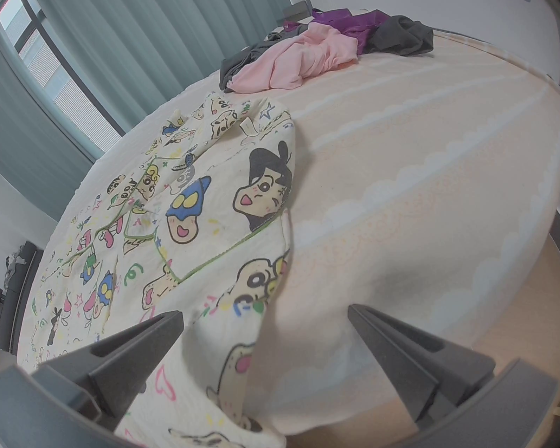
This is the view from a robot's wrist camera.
- Work out how far pixel (x=360, y=192) is from the camera's viewpoint. Use cm. Tell me briefly.
- Estimated at 11.1cm.
- farther from camera: pixel (x=339, y=69) than pixel (x=423, y=213)? Return a boolean.
- true
- Is pixel (x=265, y=197) in excess of 5.6cm from the lens? Return a boolean.
- true
- Which one is farther, camera-wise: pixel (x=127, y=294) or pixel (x=98, y=198)? Tell me briefly.
- It's pixel (x=98, y=198).
- Say the depth of pixel (x=342, y=127). Use cm. Tell me briefly.
- Depth: 15.6cm.
- Straight-line distance, pixel (x=360, y=192) to pixel (x=265, y=197), in cm? Tell me briefly.
- Around 6.0cm, point to point.
